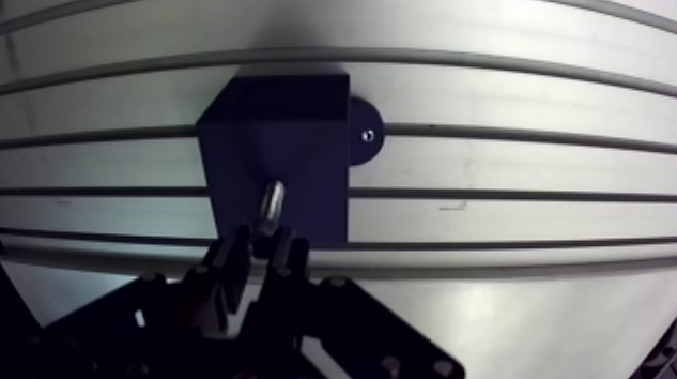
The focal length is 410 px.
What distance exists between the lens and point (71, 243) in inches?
13.08

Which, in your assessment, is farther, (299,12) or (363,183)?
(363,183)

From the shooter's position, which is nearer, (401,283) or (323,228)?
(323,228)

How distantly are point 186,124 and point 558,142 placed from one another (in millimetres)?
264

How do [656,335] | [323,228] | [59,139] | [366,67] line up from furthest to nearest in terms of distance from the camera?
[656,335], [59,139], [366,67], [323,228]

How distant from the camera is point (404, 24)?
0.228 meters

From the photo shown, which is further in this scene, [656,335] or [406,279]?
[656,335]

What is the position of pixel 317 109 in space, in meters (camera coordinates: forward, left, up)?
(0.200, 0.010, 0.039)

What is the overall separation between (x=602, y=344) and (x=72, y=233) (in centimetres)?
58.3

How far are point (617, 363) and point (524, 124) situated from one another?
0.391 m

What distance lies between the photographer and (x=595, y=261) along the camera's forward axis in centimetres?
32.9

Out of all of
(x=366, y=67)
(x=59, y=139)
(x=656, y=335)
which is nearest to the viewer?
(x=366, y=67)

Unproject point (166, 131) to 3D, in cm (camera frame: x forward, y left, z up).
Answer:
(27.4, 12.3, 4.2)

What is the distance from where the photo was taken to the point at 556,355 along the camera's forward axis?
0.392 metres

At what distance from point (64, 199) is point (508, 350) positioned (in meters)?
0.460

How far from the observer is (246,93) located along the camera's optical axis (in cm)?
22.0

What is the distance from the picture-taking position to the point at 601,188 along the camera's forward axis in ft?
0.935

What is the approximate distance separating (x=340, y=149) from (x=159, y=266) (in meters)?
0.229

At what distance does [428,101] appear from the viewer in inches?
10.01

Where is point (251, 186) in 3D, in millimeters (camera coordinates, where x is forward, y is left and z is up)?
(208, 45, 1)

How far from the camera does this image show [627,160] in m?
0.269

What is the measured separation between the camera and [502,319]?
0.358 metres

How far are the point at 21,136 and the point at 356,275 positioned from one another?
1.023 ft
